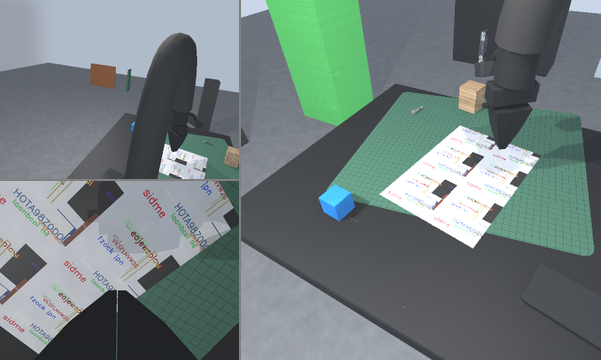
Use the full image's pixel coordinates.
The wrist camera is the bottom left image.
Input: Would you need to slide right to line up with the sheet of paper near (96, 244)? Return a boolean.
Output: false
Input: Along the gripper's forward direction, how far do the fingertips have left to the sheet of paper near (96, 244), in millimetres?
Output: 80 mm
